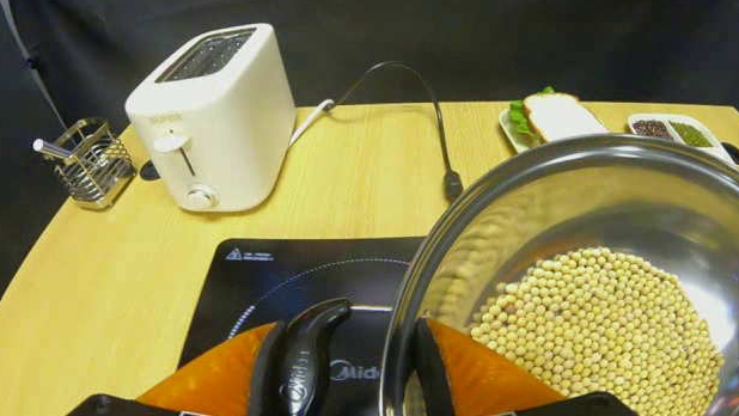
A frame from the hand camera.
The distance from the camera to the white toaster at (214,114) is 0.29 m.
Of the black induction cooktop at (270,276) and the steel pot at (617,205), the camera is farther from the black induction cooktop.
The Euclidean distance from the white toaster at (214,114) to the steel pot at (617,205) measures 0.31 m.
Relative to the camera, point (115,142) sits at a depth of 0.39 m.
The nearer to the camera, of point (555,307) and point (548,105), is point (555,307).
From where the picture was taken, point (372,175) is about 0.42 m away.
